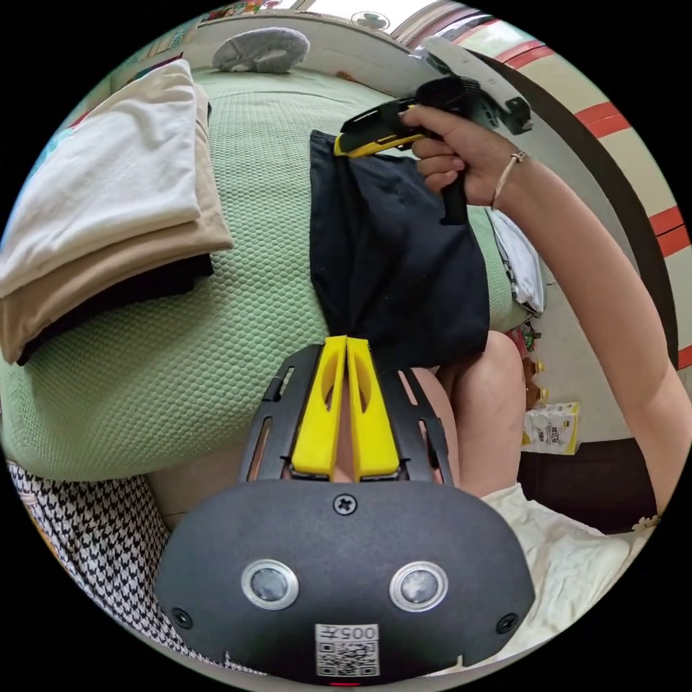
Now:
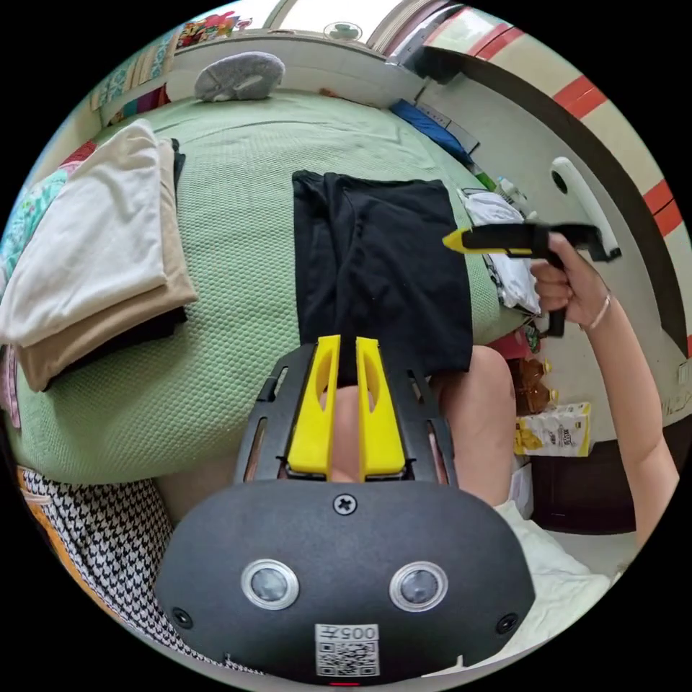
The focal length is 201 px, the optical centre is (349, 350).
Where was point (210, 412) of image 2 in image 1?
[237, 386]
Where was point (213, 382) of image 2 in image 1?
[243, 348]
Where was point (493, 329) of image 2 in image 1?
[505, 321]
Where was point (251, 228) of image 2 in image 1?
[291, 183]
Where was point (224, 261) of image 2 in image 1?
[261, 211]
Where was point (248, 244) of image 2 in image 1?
[288, 198]
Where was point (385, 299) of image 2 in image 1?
[427, 276]
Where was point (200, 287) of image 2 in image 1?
[231, 236]
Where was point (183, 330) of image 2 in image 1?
[206, 284]
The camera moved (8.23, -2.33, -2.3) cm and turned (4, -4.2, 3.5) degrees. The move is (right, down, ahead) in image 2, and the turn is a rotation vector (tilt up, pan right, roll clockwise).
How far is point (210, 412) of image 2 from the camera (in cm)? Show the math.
Match in image 1: (237, 386)
Lens distortion: too large to triangulate
Depth by eye ≈ 22.7 cm
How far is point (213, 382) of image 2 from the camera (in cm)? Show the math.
Match in image 1: (243, 348)
Lens distortion: too large to triangulate
Depth by eye ≈ 23.2 cm
